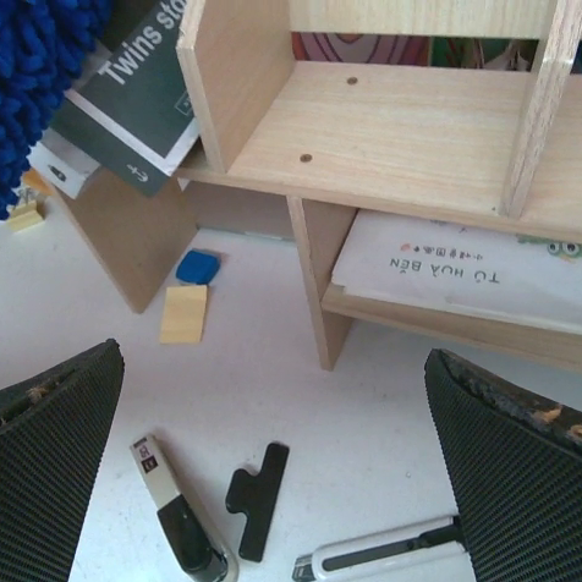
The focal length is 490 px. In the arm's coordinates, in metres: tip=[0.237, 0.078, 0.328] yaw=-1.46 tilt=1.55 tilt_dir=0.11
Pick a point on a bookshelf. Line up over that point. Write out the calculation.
Bookshelf: pixel (558, 155)
Spot straight below the gripper: (342, 558)
Offset right in the image ≈ 0.155 m
Offset up in the image ≈ 0.166 m
Image right, in the arm's axes = (cos(yaw), sin(yaw)) = (cos(-1.46), sin(-1.46)) = (0.111, -0.994)
Image up, in the arm's axes = (-sin(yaw), cos(yaw)) = (0.994, 0.111)
Move = offset right × image right + offset up × image up = 0.155 × (0.111, -0.994) + 0.166 × (0.994, 0.111) = (0.182, -0.136) m
New position = tip + move = (0.237, 0.078) + (0.182, -0.136) = (0.419, -0.058) m
Distance to move = √(0.182² + (-0.136)²) = 0.227 m
Lined up to begin with (within 0.02 m)? 0.227 ≥ 0.02, so no
